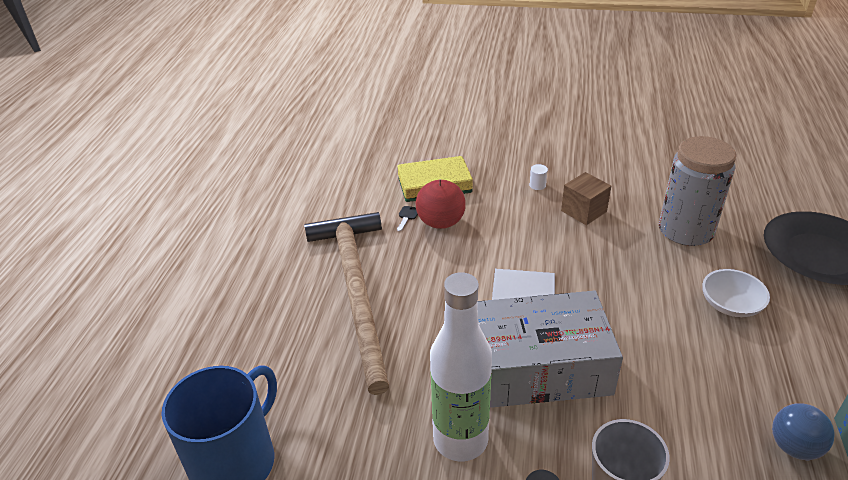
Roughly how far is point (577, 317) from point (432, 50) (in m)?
0.87

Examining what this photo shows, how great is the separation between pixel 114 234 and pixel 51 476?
41.1 cm

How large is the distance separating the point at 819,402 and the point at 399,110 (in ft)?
2.73

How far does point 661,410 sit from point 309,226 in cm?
53.1

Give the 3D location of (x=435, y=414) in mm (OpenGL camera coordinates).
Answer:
(12, -178, -719)

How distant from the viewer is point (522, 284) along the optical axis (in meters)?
0.94

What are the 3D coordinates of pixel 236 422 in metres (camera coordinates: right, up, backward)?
(-0.207, -0.202, -0.779)

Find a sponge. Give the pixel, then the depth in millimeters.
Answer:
[432, 171], 1112 millimeters

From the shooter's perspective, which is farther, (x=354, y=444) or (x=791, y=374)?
(x=791, y=374)

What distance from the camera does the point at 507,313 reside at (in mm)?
816

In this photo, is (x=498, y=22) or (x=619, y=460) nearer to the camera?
(x=619, y=460)

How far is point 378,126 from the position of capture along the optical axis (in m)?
1.27

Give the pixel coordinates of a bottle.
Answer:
(461,374)

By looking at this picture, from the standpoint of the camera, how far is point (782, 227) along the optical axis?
3.291ft

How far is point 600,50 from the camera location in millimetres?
1480

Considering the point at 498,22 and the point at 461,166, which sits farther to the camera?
the point at 498,22

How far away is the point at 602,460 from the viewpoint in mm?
699

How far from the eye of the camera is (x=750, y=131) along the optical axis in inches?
48.08

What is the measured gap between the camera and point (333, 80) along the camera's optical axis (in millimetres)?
1414
